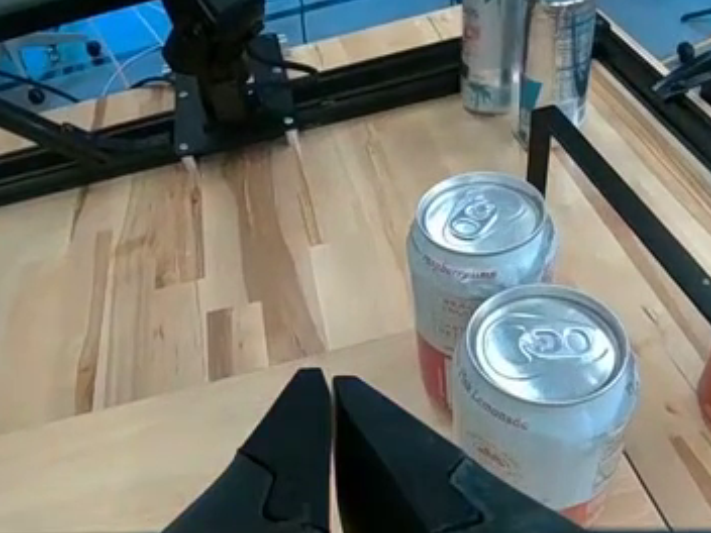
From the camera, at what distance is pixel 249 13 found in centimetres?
58.2

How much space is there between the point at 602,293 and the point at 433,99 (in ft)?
0.960

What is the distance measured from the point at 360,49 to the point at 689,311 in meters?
0.478

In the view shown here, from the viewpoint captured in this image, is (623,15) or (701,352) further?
(623,15)

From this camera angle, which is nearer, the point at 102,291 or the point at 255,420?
the point at 255,420

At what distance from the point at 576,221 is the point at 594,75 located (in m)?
0.214

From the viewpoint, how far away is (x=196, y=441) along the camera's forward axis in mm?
372

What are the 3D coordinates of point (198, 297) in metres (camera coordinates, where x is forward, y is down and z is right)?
(0.521, 0.025, -0.128)

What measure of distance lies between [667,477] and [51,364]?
426mm

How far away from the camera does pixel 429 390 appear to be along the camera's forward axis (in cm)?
36.9

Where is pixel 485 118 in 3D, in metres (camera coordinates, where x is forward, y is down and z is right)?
(0.641, -0.140, 0.121)

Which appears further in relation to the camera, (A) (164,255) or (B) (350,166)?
(B) (350,166)

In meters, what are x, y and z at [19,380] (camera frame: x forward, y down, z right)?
(0.481, 0.089, -0.262)

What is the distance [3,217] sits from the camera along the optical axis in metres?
0.644

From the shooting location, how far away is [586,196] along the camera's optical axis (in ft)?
1.787

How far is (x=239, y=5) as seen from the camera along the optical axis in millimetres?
570

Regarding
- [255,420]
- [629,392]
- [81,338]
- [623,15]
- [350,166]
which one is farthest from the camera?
[623,15]

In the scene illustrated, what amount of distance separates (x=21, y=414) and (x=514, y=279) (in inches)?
14.73

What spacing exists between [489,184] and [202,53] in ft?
1.247

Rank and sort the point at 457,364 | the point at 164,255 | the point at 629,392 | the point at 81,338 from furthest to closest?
the point at 164,255, the point at 81,338, the point at 457,364, the point at 629,392

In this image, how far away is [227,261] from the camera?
1.800 ft

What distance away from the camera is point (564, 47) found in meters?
0.526

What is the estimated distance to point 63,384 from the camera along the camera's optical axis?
0.474 m
